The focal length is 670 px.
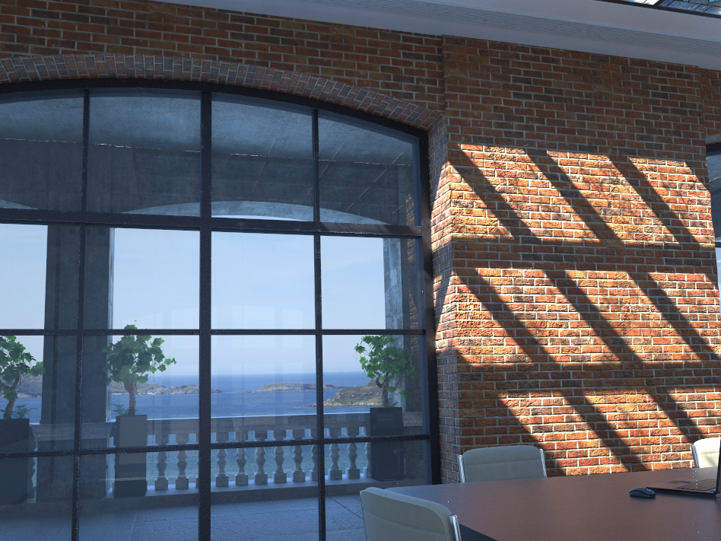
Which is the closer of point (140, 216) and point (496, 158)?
point (140, 216)

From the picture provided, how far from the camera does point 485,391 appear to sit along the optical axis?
4987 mm

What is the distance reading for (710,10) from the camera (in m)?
5.22

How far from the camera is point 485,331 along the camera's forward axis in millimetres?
5073

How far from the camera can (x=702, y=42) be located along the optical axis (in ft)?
18.5

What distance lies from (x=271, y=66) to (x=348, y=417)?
2.69 metres

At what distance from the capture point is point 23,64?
15.2 feet

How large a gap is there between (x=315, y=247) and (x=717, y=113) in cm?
380

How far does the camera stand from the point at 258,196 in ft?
17.3

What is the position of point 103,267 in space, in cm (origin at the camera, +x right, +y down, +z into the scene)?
(-186, -2, 486)

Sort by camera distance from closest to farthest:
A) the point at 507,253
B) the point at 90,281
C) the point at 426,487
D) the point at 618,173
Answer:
1. the point at 426,487
2. the point at 90,281
3. the point at 507,253
4. the point at 618,173

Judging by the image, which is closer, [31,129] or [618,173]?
[31,129]

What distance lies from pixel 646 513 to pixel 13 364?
13.4 ft

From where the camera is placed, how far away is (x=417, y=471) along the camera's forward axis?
17.2 ft

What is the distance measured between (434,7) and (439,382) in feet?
9.19

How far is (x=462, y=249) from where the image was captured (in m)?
5.14

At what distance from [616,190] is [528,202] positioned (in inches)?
32.5

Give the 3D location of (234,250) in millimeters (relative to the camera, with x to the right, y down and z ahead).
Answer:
(-960, -150, 5143)

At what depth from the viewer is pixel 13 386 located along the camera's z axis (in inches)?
179

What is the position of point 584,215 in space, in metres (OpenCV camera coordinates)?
(1.81, -0.44, 5.49)

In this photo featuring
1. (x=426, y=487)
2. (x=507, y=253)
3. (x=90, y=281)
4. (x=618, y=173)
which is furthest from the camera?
(x=618, y=173)

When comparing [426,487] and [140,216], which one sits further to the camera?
[140,216]

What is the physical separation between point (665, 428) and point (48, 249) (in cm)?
489
